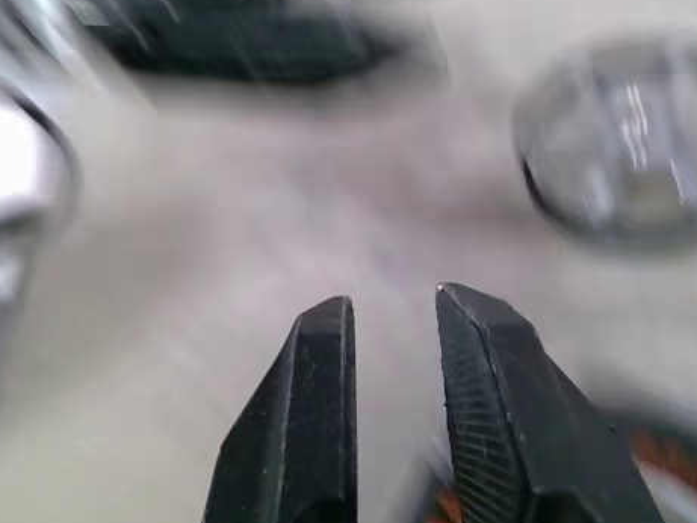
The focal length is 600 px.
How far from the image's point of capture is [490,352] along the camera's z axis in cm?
7.2

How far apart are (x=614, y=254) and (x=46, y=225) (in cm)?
28.1

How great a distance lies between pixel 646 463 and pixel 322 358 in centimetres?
9.9

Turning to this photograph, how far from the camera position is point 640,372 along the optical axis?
0.564 ft

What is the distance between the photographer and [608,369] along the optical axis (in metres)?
0.175

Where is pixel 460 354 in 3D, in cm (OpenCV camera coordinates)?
(1.5, 1.3, 8.3)

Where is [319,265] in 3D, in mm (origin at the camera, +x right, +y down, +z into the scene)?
(-12, 2, 243)

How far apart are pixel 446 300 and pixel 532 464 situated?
3.7cm

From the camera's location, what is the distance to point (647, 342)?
7.02 inches

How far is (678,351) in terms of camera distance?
17.3 cm

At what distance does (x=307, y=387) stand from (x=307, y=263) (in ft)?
0.582

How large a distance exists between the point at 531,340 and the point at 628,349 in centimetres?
12.2

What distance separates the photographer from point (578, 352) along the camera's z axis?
7.15 inches

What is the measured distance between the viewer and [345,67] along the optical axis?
0.134 metres

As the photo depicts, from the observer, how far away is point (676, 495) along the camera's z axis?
0.420ft

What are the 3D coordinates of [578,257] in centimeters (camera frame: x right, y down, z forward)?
(8.0, -0.1, 20.8)

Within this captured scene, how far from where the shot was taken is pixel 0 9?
0.193 meters
